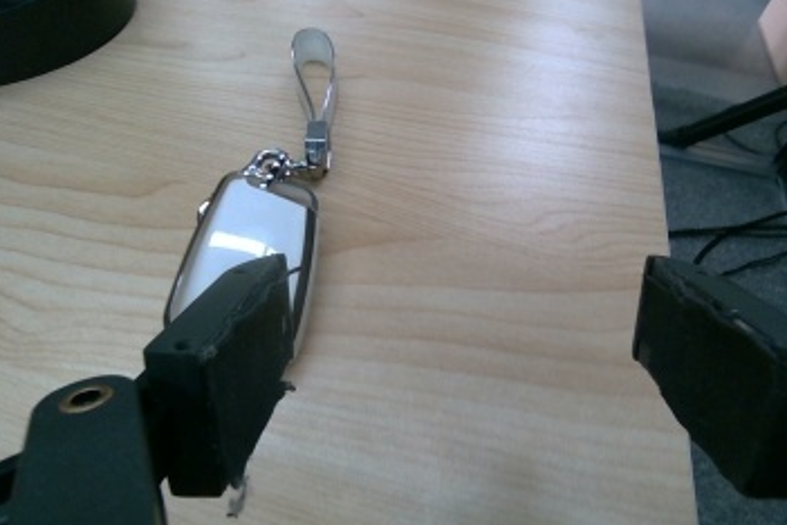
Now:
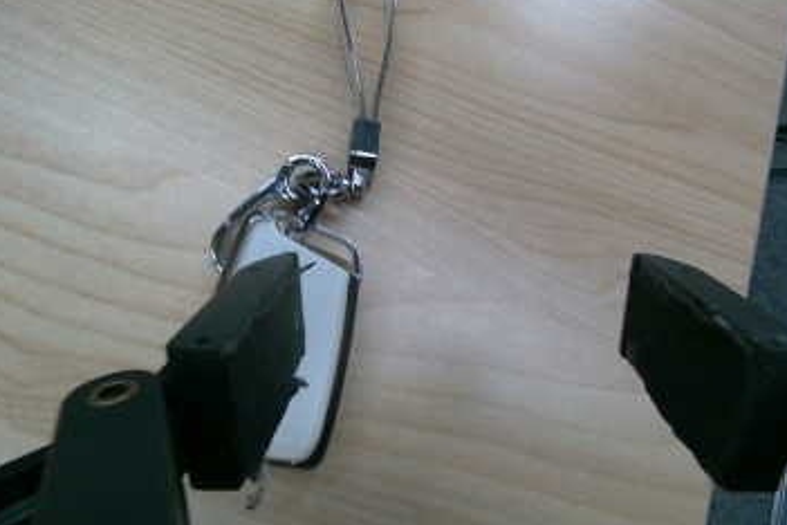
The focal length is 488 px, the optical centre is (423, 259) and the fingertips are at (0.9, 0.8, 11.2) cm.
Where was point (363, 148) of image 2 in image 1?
[316, 136]
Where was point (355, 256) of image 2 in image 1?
[313, 198]
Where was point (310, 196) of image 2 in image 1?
[276, 172]
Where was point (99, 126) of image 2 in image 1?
[115, 162]
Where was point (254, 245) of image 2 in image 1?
[228, 196]
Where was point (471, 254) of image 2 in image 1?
[417, 210]
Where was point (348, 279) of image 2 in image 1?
[306, 212]
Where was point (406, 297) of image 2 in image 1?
[364, 242]
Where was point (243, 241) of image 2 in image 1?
[218, 195]
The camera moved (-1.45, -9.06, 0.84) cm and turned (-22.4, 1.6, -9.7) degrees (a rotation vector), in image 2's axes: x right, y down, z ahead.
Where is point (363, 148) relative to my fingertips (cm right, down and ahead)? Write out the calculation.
Match in image 1: (316, 136)
Lens distortion: small
Corrected for the turn = (316, 136) rotated by (22.4, -1.6, 9.7) degrees = (323, -127)
Parallax in y = -127 - 148 = -275 px
Pixels from centre = -127 - 259 = -386 px
Depth = (focal length * move down - pixels from centre * move ahead) / parallax = (488 * (-9.06) - (-386) * 0.84) / (-275) = (-4421.28 - (-324.24)) / (-275) = -4097.04 / (-275) = 14.9 cm
Right of the camera = (x - centre x) * depth / focal length = (363 - 423) * 14.9 / 488 = -1.8 cm
Down from the camera = (y - centre y) * depth / focal length = (148 - 259) * 14.9 / 488 = -3.4 cm
From the fingertips = (right, down, depth) - fingertips = (-1.8, -3.4, 14.9) - (0.9, 0.8, 11.2) = (-2.7, -4.2, 3.7) cm
Between the fingers? no
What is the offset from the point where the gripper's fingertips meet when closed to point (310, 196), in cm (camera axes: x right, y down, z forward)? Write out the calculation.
Match in image 1: (276, 172)
Lens distortion: small
Corrected for the turn = (276, 172) rotated by (22.4, -1.6, 9.7) degrees = (271, -85)
Parallax in y = -85 - 196 = -281 px
Pixels from centre = -85 - 259 = -344 px
Depth = (focal length * move down - pixels from centre * move ahead) / parallax = (488 * (-9.06) - (-344) * 0.84) / (-281) = (-4421.28 - (-288.96)) / (-281) = -4132.32 / (-281) = 14.7 cm
Right of the camera = (x - centre x) * depth / focal length = (310 - 423) * 14.7 / 488 = -3.4 cm
Down from the camera = (y - centre y) * depth / focal length = (196 - 259) * 14.7 / 488 = -1.9 cm
From the fingertips = (right, down, depth) - fingertips = (-3.4, -1.9, 14.7) - (0.9, 0.8, 11.2) = (-4.3, -2.7, 3.5) cm
Between the fingers? no
